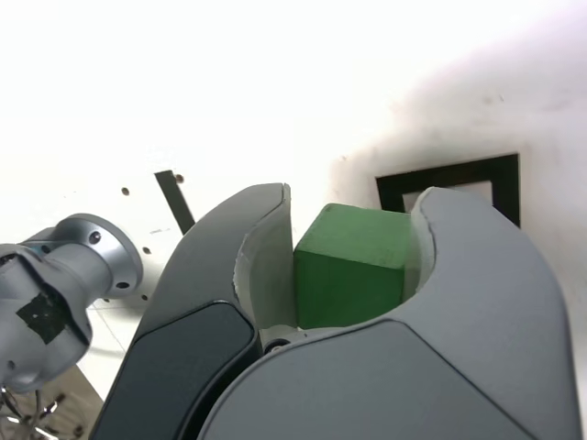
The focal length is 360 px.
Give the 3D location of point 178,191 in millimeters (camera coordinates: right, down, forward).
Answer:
(-103, -27, 327)

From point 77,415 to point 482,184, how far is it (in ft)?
8.860

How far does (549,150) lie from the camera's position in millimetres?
237

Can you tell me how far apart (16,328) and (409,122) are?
1.113ft

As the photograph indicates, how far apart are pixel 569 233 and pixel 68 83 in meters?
0.416

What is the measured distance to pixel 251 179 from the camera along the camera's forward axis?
302 millimetres

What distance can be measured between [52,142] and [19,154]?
0.159ft

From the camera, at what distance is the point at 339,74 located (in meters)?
0.247

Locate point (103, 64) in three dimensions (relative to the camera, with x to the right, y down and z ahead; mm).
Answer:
(-152, -126, 287)

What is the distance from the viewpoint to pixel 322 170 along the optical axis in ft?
0.928

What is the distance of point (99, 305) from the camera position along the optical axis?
43.8 centimetres

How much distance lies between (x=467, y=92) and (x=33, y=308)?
370 millimetres

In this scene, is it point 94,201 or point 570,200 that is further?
point 94,201

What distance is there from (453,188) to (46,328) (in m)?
0.350

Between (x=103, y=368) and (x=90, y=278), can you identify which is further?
(x=103, y=368)

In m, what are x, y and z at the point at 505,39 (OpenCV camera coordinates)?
(0.130, -0.110, 0.215)

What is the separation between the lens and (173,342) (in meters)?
0.068

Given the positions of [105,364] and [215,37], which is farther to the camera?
[105,364]

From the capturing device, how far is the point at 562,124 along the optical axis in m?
0.228

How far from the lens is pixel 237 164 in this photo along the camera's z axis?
11.79 inches

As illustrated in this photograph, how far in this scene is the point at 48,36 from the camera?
0.941 ft

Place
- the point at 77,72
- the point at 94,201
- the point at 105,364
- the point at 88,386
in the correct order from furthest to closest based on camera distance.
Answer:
the point at 88,386
the point at 105,364
the point at 94,201
the point at 77,72

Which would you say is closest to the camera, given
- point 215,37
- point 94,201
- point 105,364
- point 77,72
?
point 215,37
